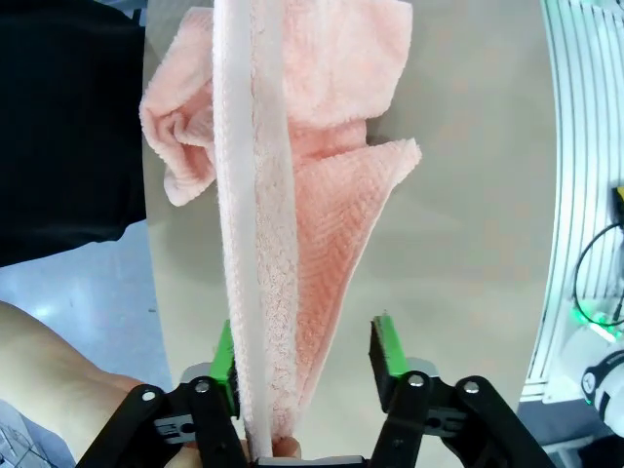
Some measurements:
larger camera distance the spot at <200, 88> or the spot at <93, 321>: the spot at <93, 321>
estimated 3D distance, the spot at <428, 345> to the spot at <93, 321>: 75 inches
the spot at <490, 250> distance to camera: 17 inches
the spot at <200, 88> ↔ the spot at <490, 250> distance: 18 inches
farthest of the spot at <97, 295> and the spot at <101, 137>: the spot at <97, 295>
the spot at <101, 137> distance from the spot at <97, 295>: 63 inches
